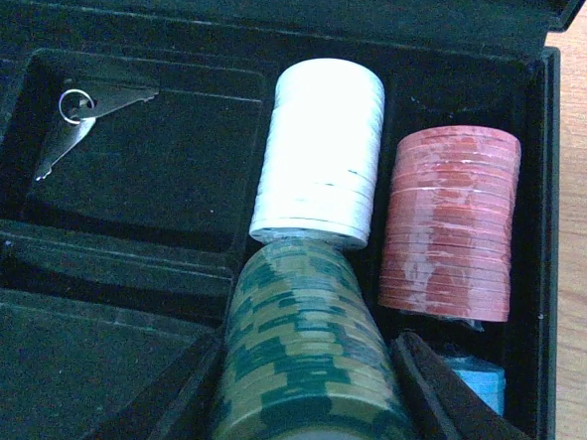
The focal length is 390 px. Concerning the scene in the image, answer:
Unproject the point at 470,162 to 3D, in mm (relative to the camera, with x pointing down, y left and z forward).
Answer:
(-17, -51, 111)

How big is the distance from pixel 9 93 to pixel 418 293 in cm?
16.7

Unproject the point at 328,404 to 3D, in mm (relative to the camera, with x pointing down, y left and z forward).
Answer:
(29, -5, 61)

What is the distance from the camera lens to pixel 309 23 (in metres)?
0.14

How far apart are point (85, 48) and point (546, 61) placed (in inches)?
6.67

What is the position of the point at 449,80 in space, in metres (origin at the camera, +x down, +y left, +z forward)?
(-0.050, -0.056, 0.137)

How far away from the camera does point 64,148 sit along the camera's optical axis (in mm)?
162

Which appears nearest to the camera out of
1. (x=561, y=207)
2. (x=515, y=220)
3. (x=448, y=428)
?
(x=448, y=428)

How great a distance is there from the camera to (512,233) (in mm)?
125

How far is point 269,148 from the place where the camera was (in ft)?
0.42

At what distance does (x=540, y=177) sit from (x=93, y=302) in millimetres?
161

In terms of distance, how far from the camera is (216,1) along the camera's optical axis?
0.451ft

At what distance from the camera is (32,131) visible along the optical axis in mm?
157

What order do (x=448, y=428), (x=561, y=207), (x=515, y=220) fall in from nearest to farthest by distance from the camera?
(x=448, y=428) < (x=515, y=220) < (x=561, y=207)

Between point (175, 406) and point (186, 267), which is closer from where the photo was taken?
point (175, 406)

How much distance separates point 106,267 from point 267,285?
83mm

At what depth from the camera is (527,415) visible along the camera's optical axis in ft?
0.35

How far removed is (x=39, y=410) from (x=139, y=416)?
0.11 meters

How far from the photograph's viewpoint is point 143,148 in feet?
0.53

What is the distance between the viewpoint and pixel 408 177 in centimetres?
11.9

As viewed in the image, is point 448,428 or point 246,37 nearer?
point 448,428

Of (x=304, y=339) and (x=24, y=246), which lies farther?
(x=24, y=246)

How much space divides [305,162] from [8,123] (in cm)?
11.8
